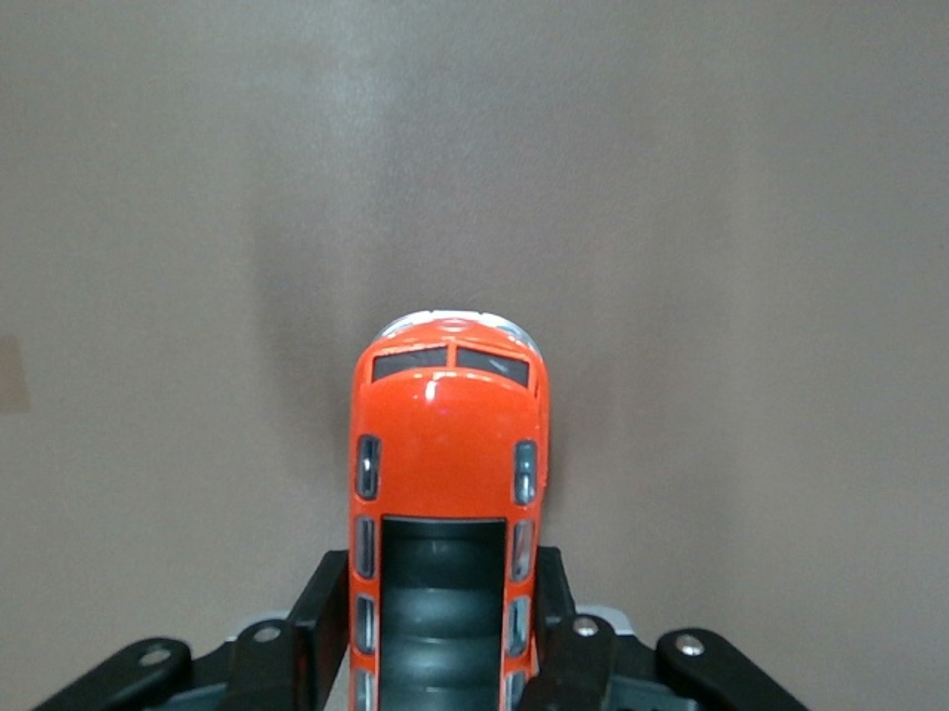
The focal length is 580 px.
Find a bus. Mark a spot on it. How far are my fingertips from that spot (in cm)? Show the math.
Where the fingertips would meet: pixel (443, 578), depth ≈ 16.4 cm
Bus: pixel (450, 425), depth ≈ 11.8 cm
Ahead = object depth - fingertip depth = 11.8 - 16.4 = -4.6 cm
Right of the fingertips ≈ 0.4 cm
Down from the fingertips ≈ -4.9 cm
Total distance = √(ahead² + right² + down²) = √((-4.6)² + 0.4² + (-4.9)²) = 6.7 cm
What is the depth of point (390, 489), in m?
0.119
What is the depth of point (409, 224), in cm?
16.8
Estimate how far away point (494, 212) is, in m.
0.169
